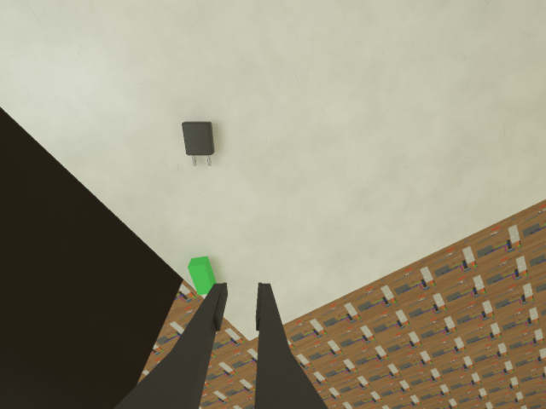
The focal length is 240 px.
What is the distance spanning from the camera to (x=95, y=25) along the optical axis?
251 mm

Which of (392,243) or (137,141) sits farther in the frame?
(392,243)

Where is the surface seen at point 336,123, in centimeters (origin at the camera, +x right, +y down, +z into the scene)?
(8.0, -10.3, 30.0)

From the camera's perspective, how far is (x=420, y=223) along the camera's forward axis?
1.198 ft

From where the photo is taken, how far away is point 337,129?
303mm

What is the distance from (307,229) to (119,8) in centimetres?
34.3

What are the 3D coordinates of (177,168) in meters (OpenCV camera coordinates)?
(-0.127, -0.048, 0.317)

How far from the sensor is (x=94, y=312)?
0.57m

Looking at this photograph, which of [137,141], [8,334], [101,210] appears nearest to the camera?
[137,141]

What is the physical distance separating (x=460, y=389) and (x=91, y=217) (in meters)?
2.68

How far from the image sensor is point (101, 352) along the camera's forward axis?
1.776 ft

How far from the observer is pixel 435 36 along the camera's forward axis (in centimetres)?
26.5

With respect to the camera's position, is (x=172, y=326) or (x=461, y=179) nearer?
(x=461, y=179)

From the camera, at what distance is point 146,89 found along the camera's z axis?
0.909ft

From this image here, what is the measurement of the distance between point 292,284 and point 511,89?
0.40m

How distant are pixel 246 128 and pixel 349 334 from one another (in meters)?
1.63

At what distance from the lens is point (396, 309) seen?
4.764 feet
